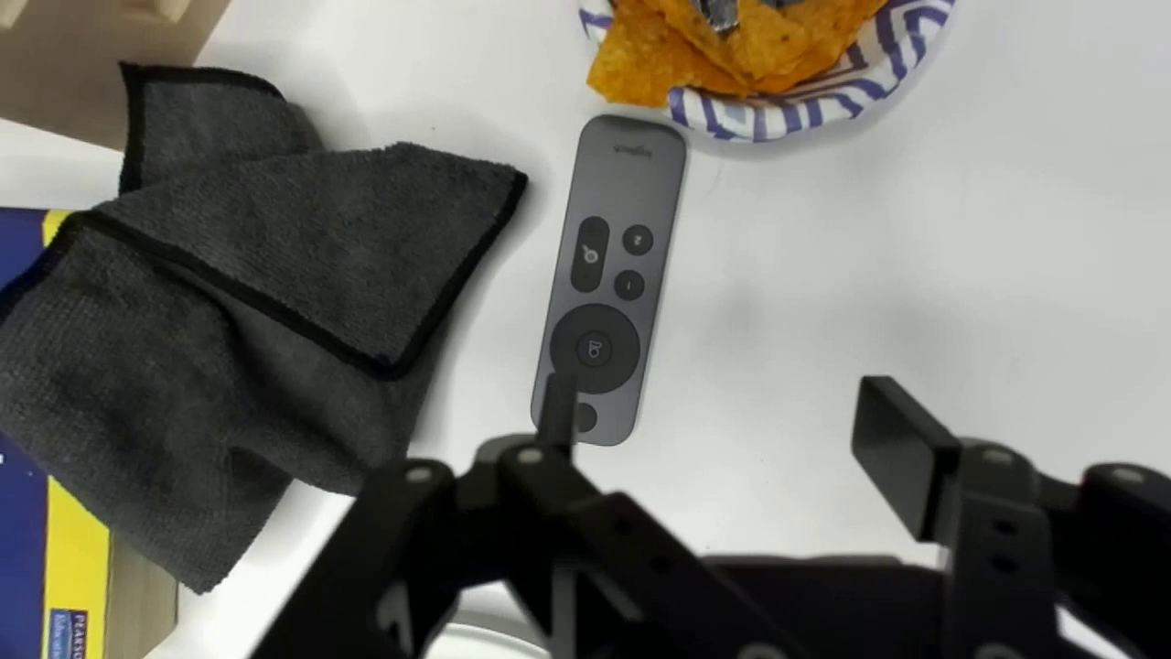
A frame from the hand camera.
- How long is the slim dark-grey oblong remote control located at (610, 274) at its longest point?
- End to end, the slim dark-grey oblong remote control located at (610, 274) spans about 6 inches.
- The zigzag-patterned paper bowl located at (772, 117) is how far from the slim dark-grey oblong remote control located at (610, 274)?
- Between the slim dark-grey oblong remote control located at (610, 274) and the zigzag-patterned paper bowl located at (772, 117), the distance is 4 inches.
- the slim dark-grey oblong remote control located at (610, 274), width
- To fit around the slim dark-grey oblong remote control located at (610, 274), the fingers should spread 2 inches.
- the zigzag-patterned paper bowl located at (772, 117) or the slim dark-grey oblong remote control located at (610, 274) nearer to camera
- Of the zigzag-patterned paper bowl located at (772, 117) and the slim dark-grey oblong remote control located at (610, 274), the camera is closer to the zigzag-patterned paper bowl.
